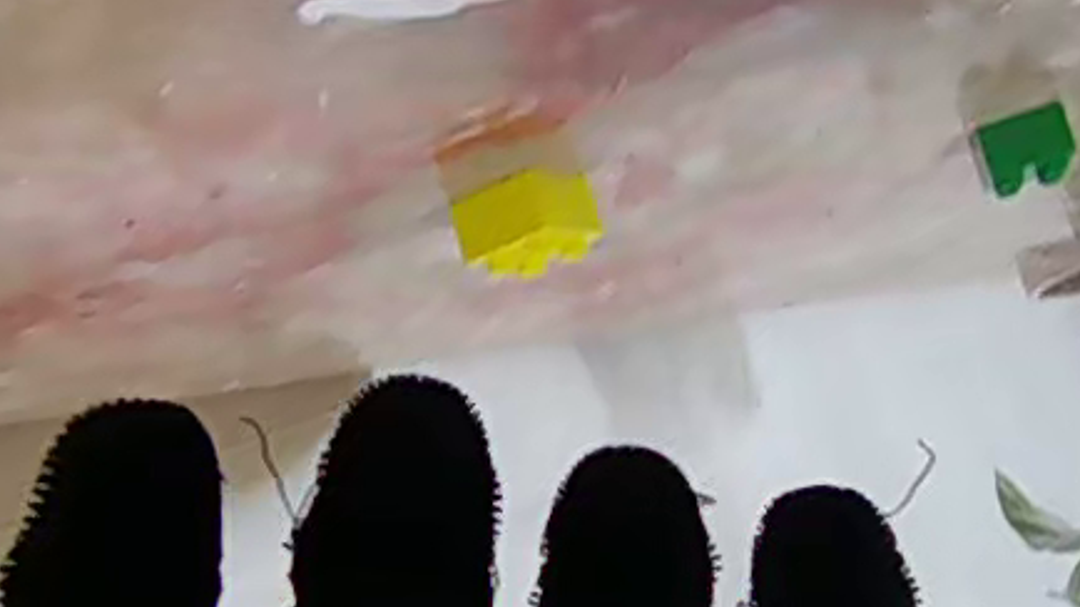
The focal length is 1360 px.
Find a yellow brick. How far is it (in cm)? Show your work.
Position in the image: (528, 220)
Opposite edges: (464, 250), (593, 198)
Apparent size = √((593 - 464)² + (250 - 198)²) = 139 px
Actual size ≈ 4.3 cm
Distance from the camera = focal length · actual size / apparent size = 1360 · 4.3 / 139 = 42.1 cm
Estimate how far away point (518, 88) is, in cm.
33.0
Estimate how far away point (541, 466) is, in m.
0.706
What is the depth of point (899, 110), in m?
0.441
